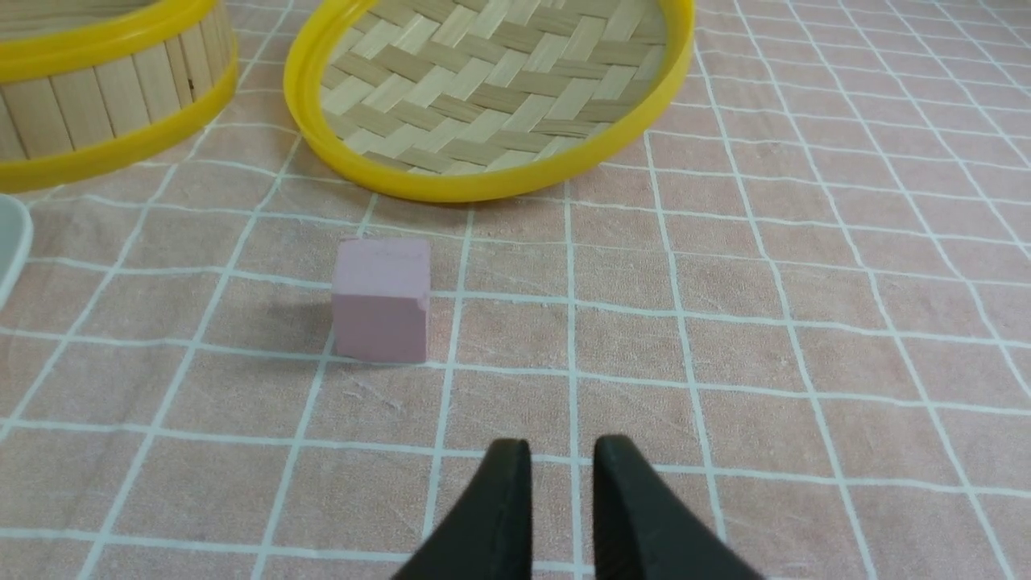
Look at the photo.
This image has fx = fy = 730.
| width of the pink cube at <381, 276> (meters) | 0.034 |
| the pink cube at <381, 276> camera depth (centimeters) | 26.7 |
